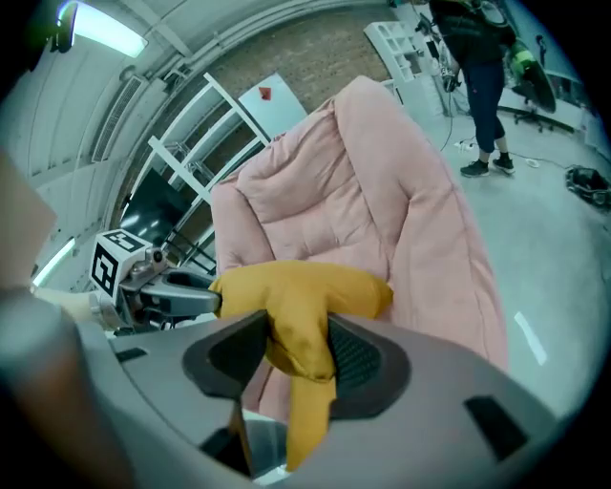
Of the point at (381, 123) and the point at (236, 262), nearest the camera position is the point at (381, 123).
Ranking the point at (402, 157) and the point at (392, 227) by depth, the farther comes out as the point at (392, 227).
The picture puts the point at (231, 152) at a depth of 1827 mm.
